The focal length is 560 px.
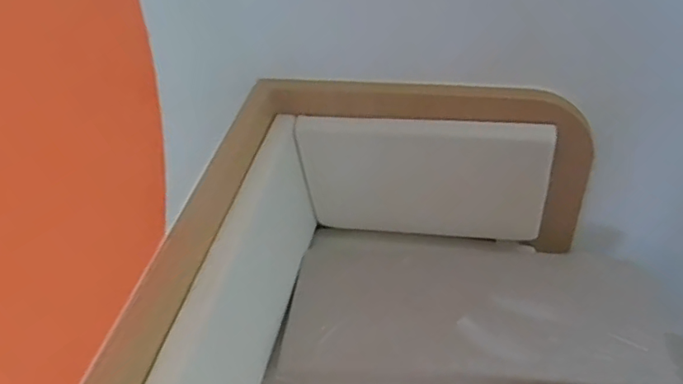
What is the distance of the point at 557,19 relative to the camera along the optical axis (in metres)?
0.862

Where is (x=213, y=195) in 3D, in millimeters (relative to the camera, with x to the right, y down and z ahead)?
(-242, 9, 1098)

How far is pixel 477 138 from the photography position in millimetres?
1209

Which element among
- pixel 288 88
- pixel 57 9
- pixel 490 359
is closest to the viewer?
pixel 57 9

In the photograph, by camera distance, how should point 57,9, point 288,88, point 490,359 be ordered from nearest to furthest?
point 57,9, point 490,359, point 288,88

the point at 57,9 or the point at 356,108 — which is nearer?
the point at 57,9

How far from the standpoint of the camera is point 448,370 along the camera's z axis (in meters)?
1.151

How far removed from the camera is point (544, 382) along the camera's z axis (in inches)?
42.64

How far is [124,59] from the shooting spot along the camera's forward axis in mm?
871

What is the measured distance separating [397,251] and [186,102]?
60.7 cm

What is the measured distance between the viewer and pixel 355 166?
1.320 meters

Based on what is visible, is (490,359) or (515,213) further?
(515,213)

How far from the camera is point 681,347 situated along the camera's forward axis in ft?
3.815

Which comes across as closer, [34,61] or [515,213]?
[34,61]

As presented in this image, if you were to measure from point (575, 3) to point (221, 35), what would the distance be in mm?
779

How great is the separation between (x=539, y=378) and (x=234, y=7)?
39.92 inches

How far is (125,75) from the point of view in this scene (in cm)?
87.7

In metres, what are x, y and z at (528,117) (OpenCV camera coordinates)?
(0.392, -0.155, 1.140)

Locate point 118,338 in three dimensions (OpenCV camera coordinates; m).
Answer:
(-0.324, 0.216, 0.843)

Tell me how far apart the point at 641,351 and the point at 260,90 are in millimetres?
973

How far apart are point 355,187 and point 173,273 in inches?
20.67

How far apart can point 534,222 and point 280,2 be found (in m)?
0.764

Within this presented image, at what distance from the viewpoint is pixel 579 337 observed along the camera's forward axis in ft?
3.691
